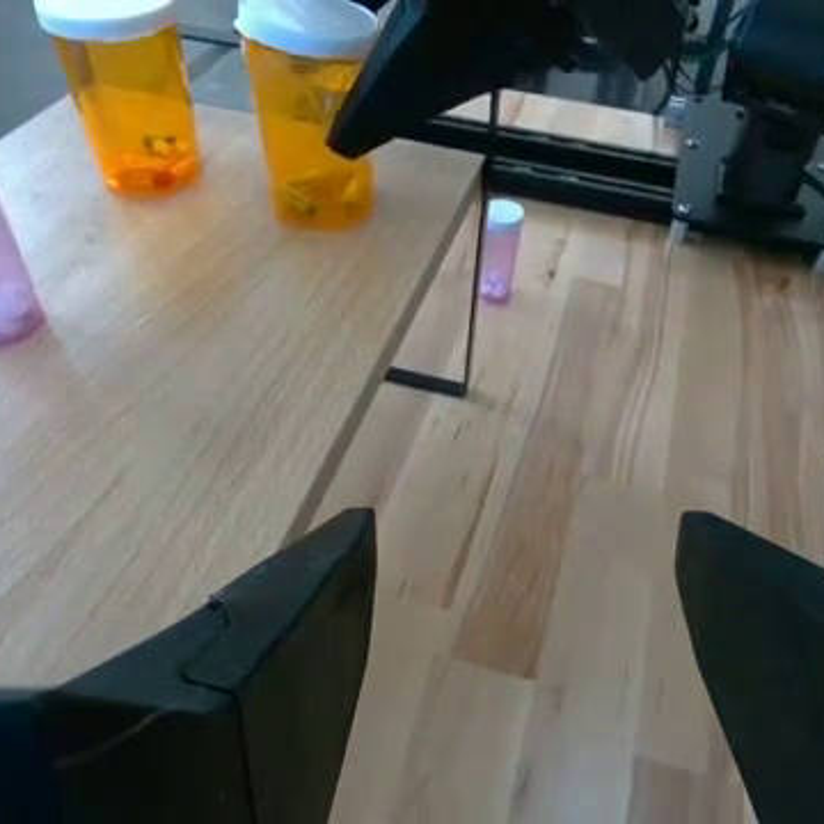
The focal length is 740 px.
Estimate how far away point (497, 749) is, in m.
0.29
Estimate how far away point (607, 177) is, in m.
0.58
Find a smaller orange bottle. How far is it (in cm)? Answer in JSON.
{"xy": [115, 35], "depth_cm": 23.8}
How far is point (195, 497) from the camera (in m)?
0.19
